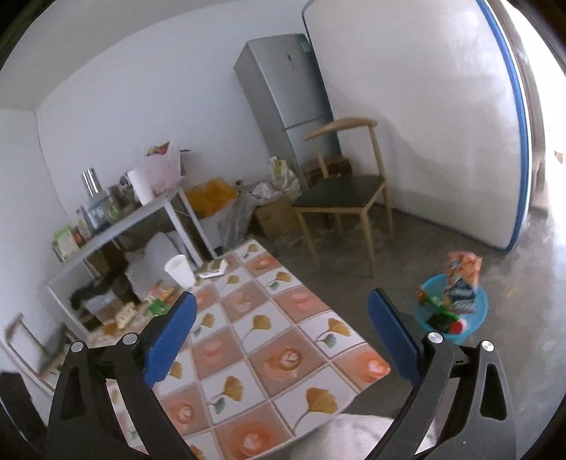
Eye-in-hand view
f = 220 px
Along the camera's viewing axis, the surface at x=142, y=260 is four feet out.
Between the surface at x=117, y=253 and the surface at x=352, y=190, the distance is seven feet.
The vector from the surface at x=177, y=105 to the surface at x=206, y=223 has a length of four feet.
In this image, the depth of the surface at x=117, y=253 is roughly six feet.
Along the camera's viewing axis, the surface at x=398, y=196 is four feet out.
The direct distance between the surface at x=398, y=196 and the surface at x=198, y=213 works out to five feet.
